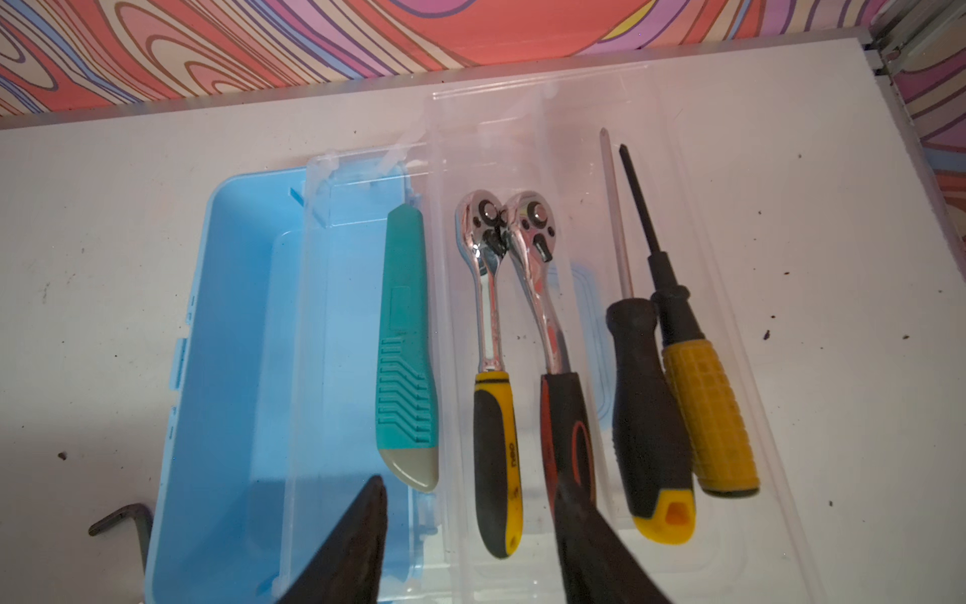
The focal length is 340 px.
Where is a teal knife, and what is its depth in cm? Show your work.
Location: (406, 345)
Edge pixels: (407, 202), (407, 483)
Span in pixels = 483 - 202 = 281 px
True span: about 15.9 cm
Depth = focal length * true span / span in pixels = 340 * 15.9 / 281 = 19.2 cm
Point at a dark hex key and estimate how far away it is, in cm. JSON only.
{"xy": [125, 514], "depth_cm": 26.9}
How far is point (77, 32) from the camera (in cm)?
35.9
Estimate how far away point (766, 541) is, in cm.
21.9
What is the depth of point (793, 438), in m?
0.233
